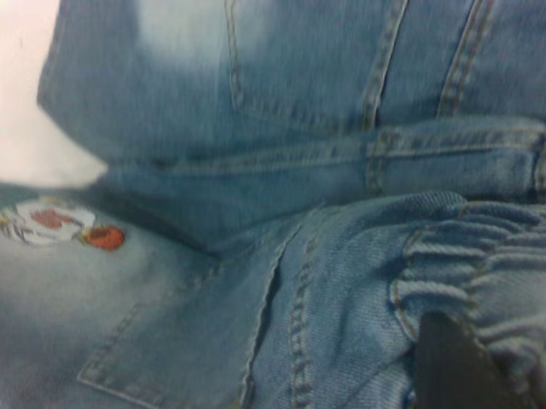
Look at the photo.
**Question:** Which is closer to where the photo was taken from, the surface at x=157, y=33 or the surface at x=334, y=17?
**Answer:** surface at x=334, y=17

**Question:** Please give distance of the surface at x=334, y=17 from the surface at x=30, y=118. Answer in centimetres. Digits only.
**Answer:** 42.2

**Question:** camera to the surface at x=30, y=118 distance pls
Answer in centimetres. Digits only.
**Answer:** 59.1

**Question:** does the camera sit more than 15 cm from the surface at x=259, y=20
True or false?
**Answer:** True.

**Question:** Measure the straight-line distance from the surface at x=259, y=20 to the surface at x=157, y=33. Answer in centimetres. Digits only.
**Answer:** 11.5

